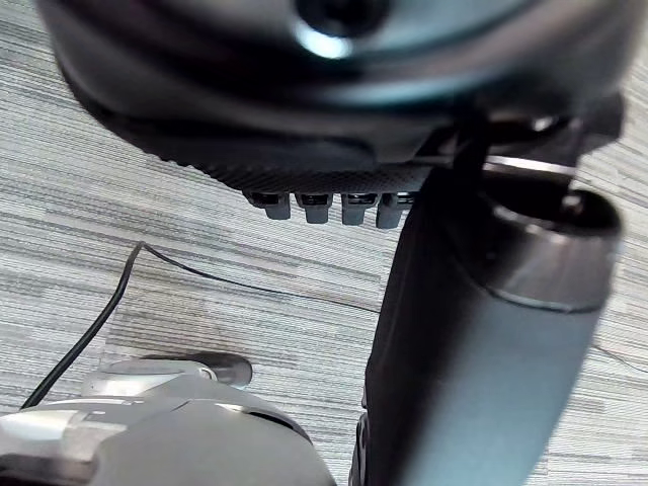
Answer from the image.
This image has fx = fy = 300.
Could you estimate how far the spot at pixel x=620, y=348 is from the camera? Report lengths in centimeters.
It's roughly 88.2 cm from the lens.
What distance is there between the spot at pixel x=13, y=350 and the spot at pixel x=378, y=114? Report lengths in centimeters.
The distance is about 67.0 cm.
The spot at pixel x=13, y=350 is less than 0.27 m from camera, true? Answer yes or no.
no
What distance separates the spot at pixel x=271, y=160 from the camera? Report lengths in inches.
It's about 2.4 in away.
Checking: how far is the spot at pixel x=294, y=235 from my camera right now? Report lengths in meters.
Around 0.601 m.
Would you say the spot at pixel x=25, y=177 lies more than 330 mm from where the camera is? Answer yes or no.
yes
